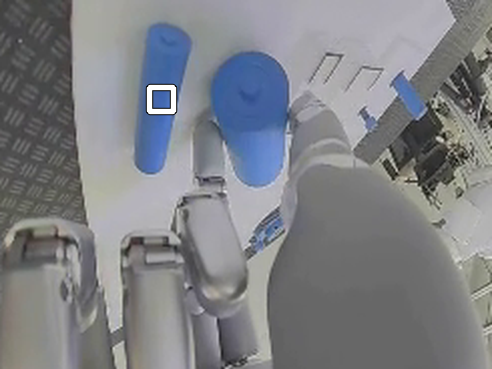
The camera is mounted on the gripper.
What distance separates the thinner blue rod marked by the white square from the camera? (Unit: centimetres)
approximately 8.3 centimetres

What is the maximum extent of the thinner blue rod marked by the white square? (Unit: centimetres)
approximately 4.9 centimetres

